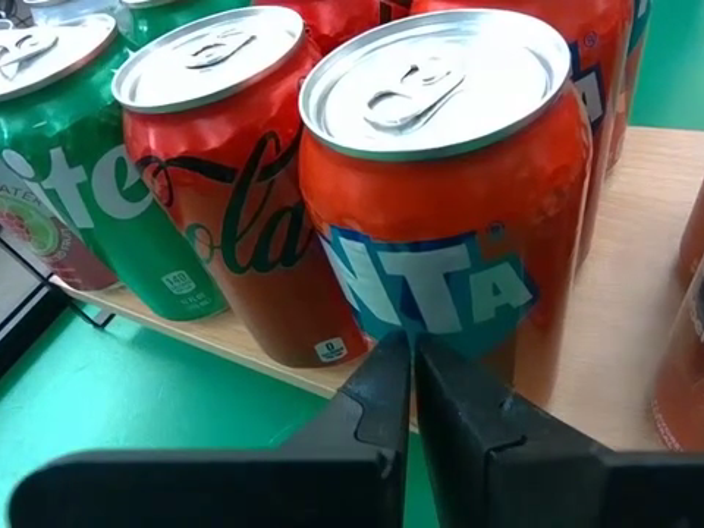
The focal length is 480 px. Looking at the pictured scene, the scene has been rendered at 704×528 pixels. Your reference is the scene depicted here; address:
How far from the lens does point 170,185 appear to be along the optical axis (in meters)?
0.124

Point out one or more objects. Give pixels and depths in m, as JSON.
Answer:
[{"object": "Coca-Cola can", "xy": [238, 178], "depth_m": 0.120}, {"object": "red Fanta can", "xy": [445, 191], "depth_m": 0.081}]

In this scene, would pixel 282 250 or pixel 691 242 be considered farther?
pixel 691 242

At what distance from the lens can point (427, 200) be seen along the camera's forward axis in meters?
0.082

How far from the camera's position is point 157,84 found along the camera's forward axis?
12.3 centimetres

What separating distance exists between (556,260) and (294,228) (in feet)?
0.227

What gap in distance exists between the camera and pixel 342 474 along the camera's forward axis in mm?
34

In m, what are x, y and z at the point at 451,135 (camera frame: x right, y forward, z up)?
(0.016, 0.077, 0.021)

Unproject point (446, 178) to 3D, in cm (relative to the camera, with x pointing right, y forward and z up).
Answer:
(1.6, 8.0, 1.4)

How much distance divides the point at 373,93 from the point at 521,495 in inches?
2.93

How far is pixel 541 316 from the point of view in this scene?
11.2 cm

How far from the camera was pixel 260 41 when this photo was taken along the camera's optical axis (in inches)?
4.89

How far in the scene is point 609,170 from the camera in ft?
0.747

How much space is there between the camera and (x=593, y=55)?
0.124 meters

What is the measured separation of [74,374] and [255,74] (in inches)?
10.32

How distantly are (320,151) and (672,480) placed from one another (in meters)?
0.075

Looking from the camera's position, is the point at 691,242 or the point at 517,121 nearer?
the point at 517,121

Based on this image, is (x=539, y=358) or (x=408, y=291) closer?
(x=408, y=291)
